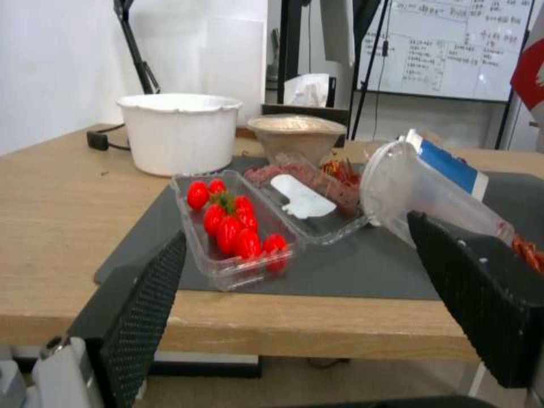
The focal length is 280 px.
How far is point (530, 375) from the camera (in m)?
0.07
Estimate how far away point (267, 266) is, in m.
0.24
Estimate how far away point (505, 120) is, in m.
2.75
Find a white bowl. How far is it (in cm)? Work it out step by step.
Position in the image: (182, 134)
Edge pixels: (128, 136), (235, 132)
Size in the image = √((235 - 128)² + (136 - 132)²) = 107 px
Real size ≈ 17.7 cm
Depth = focal length · real size / size in the image = 280 · 17.7 / 107 = 46.3 cm
